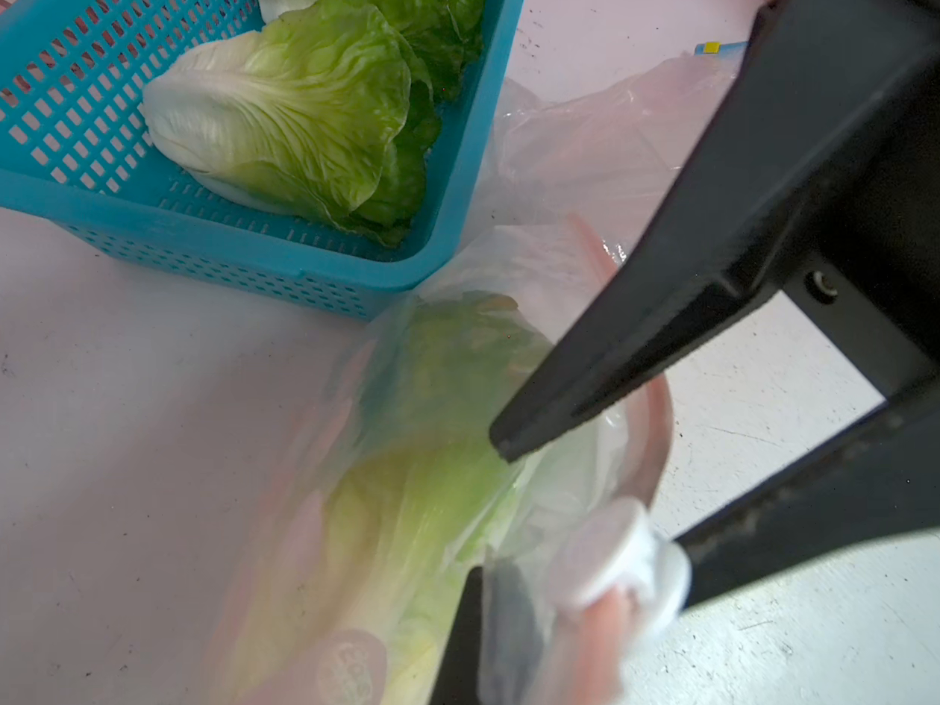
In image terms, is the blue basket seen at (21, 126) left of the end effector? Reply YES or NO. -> YES.
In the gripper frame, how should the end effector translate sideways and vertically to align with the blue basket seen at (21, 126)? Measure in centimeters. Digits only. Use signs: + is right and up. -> (-25.3, 5.2)
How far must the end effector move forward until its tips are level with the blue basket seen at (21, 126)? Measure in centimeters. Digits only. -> 22.2
